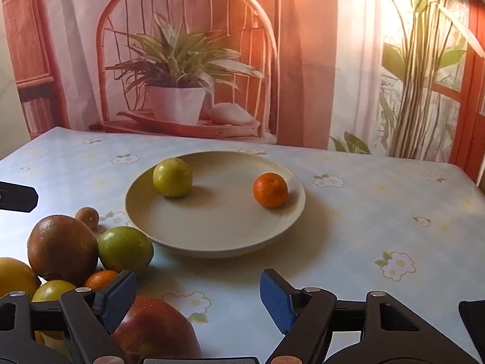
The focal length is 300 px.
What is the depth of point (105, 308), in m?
0.09
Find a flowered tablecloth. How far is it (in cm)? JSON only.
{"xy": [393, 229], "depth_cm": 28.7}
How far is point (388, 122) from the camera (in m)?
0.50
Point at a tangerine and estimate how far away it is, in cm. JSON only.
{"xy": [269, 189], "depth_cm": 31.6}
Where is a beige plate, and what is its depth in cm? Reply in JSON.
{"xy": [212, 237], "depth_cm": 29.7}
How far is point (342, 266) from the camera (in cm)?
25.4
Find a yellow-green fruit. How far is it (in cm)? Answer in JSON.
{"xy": [171, 178], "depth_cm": 34.1}
